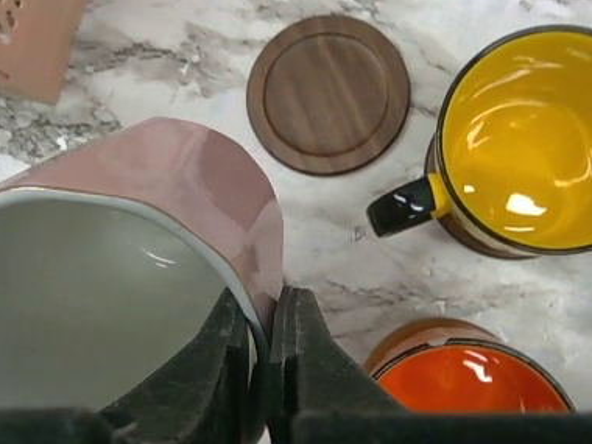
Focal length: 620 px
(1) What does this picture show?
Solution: A close view from a gripper holding a pink cup with a pale inside over a marbled surface, with a yellow cup, an orange-red cup and an empty round coaster nearby.
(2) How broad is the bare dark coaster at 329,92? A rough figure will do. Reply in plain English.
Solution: The span of the bare dark coaster at 329,92 from edge to edge is 9 cm.
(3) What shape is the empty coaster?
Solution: Round, like a disc
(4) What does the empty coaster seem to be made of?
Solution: It seems to be made of dark wood.
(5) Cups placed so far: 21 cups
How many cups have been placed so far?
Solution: 21 cups
